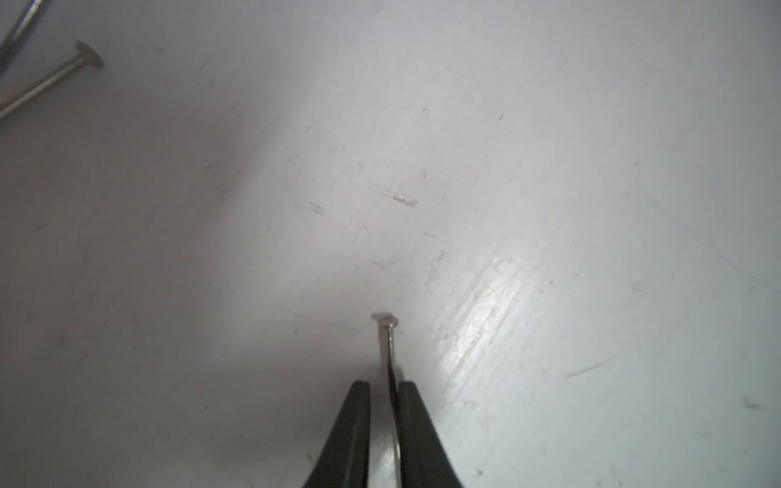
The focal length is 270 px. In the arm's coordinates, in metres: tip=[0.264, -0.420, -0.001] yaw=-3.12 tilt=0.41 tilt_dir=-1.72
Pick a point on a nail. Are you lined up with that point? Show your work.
Nail: at (392, 374)
Going straight down, the gripper lands at: (387, 393)
Offset right in the image: about 0.000 m
Offset up in the image: about 0.013 m
Image right, in the arm's axes = (cos(yaw), sin(yaw)) = (cos(-3.12), sin(-3.12)) = (-1.000, -0.022)
Image up, in the arm's axes = (-sin(yaw), cos(yaw)) = (0.022, -1.000)
Move = offset right * image right + offset up * image up = 0.000 * (-1.000, -0.022) + 0.013 * (0.022, -1.000) = (0.000, -0.013) m
New position = tip + move = (0.264, -0.420) + (0.000, -0.013) = (0.264, -0.433) m
Distance to move = sqrt(0.000^2 + (-0.013)^2) = 0.013 m
Lined up (within 0.02 m)? 0.013 < 0.02, so yes
